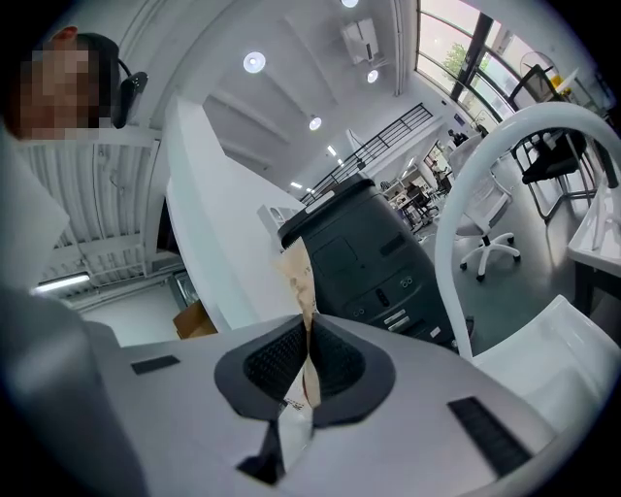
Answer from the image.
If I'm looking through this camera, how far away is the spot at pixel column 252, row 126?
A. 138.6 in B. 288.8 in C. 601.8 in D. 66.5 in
A
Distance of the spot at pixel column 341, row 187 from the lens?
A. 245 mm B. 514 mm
B
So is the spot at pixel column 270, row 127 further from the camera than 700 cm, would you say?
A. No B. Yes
A
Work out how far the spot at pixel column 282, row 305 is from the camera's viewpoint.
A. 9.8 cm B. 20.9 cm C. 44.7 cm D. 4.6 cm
C
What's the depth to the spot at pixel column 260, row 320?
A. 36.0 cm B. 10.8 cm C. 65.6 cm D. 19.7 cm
A
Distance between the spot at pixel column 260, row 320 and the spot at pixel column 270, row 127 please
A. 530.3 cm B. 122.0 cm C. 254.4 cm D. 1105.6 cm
A
